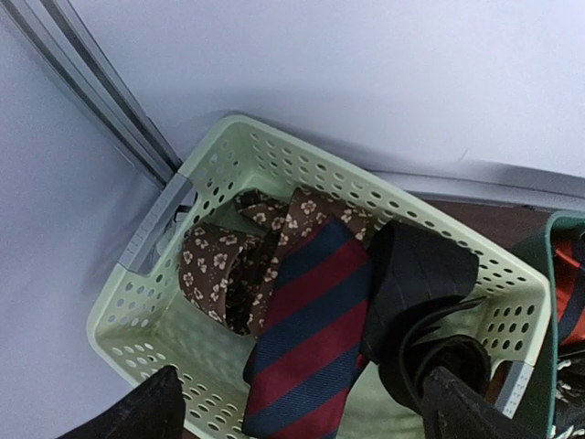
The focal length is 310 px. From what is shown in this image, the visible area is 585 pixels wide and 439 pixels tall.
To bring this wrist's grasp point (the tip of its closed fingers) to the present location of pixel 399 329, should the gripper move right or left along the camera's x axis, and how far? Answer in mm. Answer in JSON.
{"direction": "right", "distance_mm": 68}

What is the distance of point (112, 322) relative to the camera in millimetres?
196

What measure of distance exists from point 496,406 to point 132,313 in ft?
0.929

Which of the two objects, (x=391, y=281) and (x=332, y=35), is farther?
(x=391, y=281)

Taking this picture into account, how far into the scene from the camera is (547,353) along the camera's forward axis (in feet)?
0.540

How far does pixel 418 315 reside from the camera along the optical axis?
0.195 m

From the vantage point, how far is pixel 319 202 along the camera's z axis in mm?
239

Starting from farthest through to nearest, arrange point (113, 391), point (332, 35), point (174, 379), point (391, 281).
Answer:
point (113, 391)
point (391, 281)
point (332, 35)
point (174, 379)

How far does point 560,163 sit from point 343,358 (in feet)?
0.959

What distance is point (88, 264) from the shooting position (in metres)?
0.214

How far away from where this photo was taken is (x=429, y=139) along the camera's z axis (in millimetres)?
247

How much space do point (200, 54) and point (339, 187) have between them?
14.3cm

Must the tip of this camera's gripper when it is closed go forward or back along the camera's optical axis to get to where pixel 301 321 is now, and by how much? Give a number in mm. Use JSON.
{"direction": "forward", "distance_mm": 99}

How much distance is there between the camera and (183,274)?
0.229 m

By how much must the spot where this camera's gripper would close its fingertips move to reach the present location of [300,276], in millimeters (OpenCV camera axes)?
(-1, -20, 119)

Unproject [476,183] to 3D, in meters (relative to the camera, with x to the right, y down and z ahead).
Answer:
(0.194, -0.050, 0.299)

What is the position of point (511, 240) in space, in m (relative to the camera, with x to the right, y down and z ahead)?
(0.224, 0.012, 0.274)

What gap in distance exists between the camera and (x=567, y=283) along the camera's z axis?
0.588 ft

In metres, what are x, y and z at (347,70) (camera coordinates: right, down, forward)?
(0.032, -0.106, 0.187)

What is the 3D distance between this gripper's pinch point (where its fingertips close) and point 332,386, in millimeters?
95

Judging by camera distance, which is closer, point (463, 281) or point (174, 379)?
point (174, 379)

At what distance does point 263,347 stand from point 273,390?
0.030 metres

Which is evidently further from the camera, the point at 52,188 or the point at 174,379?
the point at 52,188

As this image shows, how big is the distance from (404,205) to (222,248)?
0.443ft

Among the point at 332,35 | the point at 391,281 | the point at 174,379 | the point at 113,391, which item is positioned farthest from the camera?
the point at 113,391

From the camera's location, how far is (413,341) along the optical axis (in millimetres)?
206

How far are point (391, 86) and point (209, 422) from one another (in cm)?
26.4
